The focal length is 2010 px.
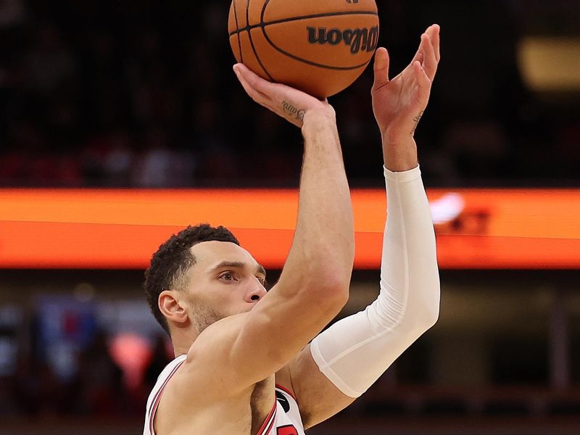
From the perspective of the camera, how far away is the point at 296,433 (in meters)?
5.39

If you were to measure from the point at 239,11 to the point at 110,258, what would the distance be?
10204 mm

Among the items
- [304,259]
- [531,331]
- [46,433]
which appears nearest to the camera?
[304,259]

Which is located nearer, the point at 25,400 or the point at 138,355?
the point at 25,400

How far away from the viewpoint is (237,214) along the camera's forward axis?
14937 mm

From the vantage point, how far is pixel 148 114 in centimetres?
1847

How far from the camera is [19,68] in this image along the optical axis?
1898cm

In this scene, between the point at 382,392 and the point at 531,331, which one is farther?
the point at 531,331

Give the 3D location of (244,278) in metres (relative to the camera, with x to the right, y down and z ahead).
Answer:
(-0.12, 0.17, 5.47)

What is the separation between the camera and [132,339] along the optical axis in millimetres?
19062

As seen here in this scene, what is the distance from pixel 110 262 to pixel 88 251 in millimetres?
187

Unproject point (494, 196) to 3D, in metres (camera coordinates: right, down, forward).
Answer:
(1.52, -0.15, 15.03)

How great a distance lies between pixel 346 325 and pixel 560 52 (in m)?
15.9

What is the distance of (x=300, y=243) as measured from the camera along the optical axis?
14.0ft

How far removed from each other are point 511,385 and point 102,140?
4.21 meters

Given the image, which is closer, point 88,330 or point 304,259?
point 304,259

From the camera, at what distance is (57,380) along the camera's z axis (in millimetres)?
16391

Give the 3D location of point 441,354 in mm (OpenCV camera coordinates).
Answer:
(1368, 1243, 18219)

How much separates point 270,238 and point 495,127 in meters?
3.72

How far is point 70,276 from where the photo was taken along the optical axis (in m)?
15.5

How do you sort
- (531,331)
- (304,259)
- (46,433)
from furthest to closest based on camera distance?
1. (531,331)
2. (46,433)
3. (304,259)

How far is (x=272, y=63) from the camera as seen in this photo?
4883 mm

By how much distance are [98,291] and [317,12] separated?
13.9 metres
